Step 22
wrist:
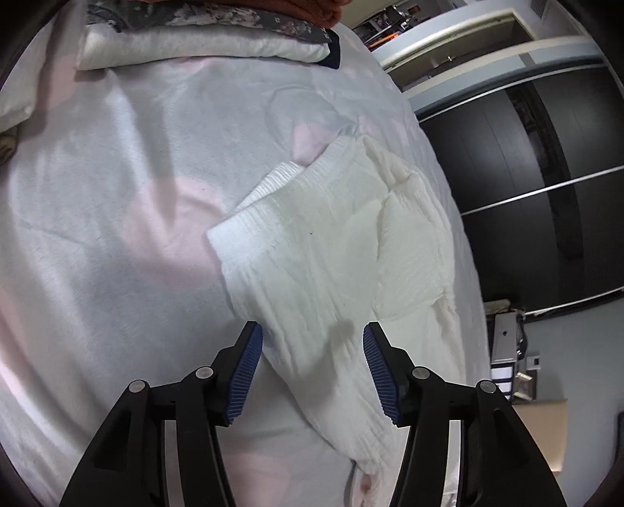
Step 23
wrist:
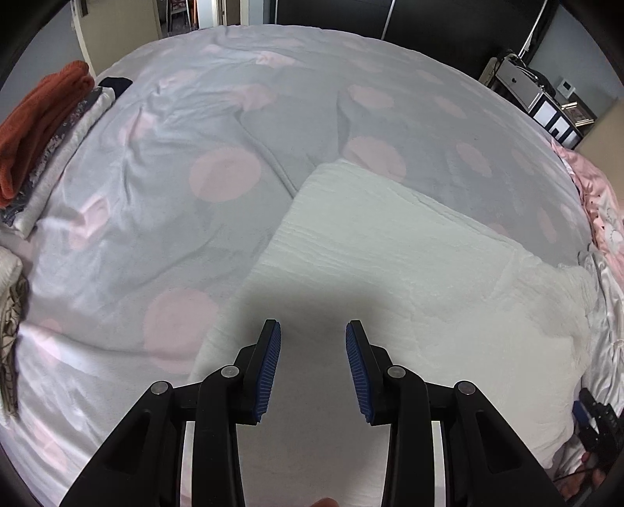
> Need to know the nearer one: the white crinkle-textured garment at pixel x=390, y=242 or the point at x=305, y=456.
the point at x=305, y=456
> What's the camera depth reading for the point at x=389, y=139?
roughly 24.8 centimetres
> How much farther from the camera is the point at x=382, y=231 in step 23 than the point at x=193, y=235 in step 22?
6.7 centimetres
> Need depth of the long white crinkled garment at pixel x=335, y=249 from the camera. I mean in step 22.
roughly 18.0 centimetres
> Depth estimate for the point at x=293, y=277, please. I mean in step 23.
roughly 16.4 centimetres
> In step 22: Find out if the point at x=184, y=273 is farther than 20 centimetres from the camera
no
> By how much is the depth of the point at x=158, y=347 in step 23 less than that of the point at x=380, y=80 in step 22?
27.7 centimetres
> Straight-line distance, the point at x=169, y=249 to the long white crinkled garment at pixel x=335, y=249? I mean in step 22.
roughly 11.6 centimetres
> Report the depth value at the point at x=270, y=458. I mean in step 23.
roughly 13.0 centimetres
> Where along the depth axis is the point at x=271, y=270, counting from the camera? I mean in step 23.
roughly 16.3 centimetres
